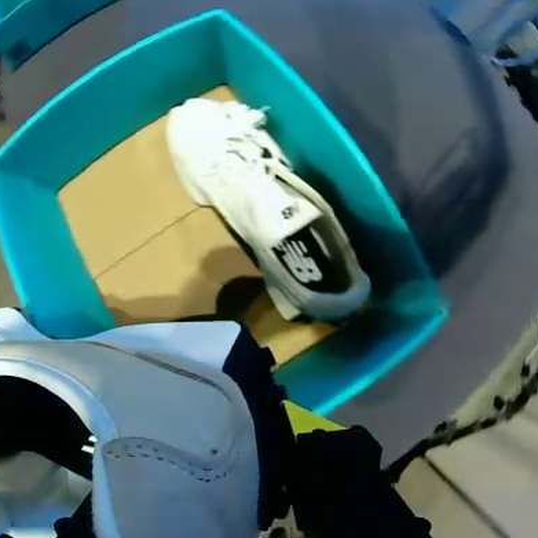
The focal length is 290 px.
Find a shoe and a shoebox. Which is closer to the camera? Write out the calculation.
Shoe: at (233, 168), depth ≈ 24.4 cm
Shoebox: at (106, 246), depth ≈ 33.0 cm
Compare the depths: 24.4 < 33.0
Closer: shoe
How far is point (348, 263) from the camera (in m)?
0.249
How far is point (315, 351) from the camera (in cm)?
31.2
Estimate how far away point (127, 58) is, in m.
0.200
